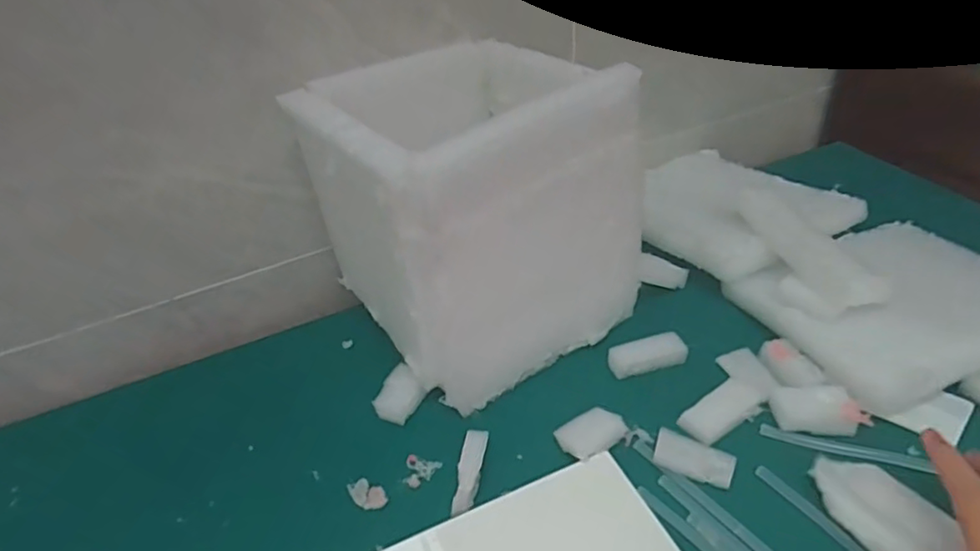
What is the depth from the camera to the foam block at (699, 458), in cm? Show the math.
Opposite edges: (655, 443), (732, 475)
True size across the line of sight ≈ 6.1 cm
Size in the image = √((732 − 655)² + (475 − 443)²) = 83 px
Focal length ≈ 630 px
Distance from the camera = focal length × true size / size in the image = 630 × 6.1 / 83 = 46.3 cm
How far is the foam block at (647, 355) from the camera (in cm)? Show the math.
Opposite edges: (607, 365), (686, 344)
True size across the line of sight ≈ 6.9 cm
Size in the image = √((686 − 607)² + (365 − 344)²) = 82 px
Distance from the camera = focal length × true size / size in the image = 630 × 6.9 / 82 = 53.0 cm
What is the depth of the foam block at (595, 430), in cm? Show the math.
Opposite edges: (562, 450), (620, 415)
True size across the line of sight ≈ 5.1 cm
Size in the image = √((620 − 562)² + (450 − 415)²) = 68 px
Distance from the camera = focal length × true size / size in the image = 630 × 5.1 / 68 = 47.2 cm
